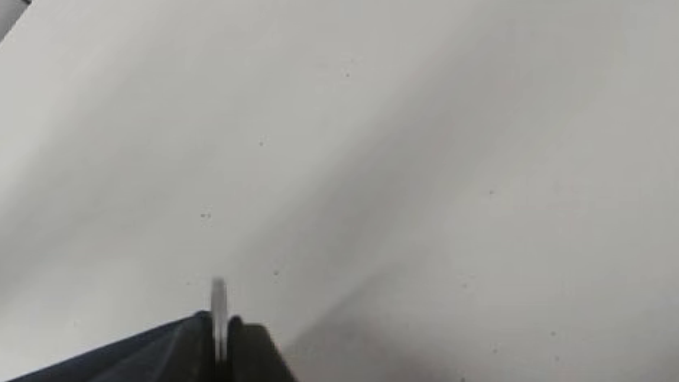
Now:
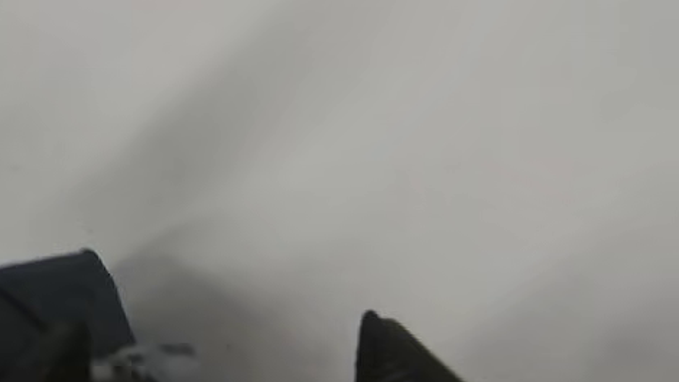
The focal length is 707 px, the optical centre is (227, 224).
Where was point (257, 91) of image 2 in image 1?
[411, 93]
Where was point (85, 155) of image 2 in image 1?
[236, 181]
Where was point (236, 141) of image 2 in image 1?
[391, 147]
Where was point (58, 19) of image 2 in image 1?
[201, 56]
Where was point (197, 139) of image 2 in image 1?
[349, 151]
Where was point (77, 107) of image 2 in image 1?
[224, 136]
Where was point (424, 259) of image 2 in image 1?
[631, 250]
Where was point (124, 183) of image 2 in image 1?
[277, 204]
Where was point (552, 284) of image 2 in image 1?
out of view
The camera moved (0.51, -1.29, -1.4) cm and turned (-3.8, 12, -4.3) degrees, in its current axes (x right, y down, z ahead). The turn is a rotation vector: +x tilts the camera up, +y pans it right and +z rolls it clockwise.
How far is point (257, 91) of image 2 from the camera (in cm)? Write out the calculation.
Match in image 1: (411, 93)
Lens distortion: small
Without the rotation = (411, 93) rotated by (3.8, -12, 4.3) degrees = (271, 57)
Disparity in y = 57 - 91 = -34 px
Pixels from centre = 57 - 224 = -167 px
Depth = (focal length × move down - pixels from centre × move ahead) / disparity = (707 × (-1.29) - (-167) × (-1.4)) / (-34) = (-912.03 - 233.8) / (-34) = -1145.83 / (-34) = 33.7 cm
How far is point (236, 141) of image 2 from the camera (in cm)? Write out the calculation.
Match in image 1: (391, 147)
Lens distortion: small
Without the rotation = (391, 147) rotated by (3.8, -12, 4.3) degrees = (248, 109)
Disparity in y = 109 - 141 = -32 px
Pixels from centre = 109 - 224 = -115 px
Depth = (focal length × move down - pixels from centre × move ahead) / disparity = (707 × (-1.29) - (-115) × (-1.4)) / (-32) = (-912.03 - 161) / (-32) = -1073.03 / (-32) = 33.5 cm
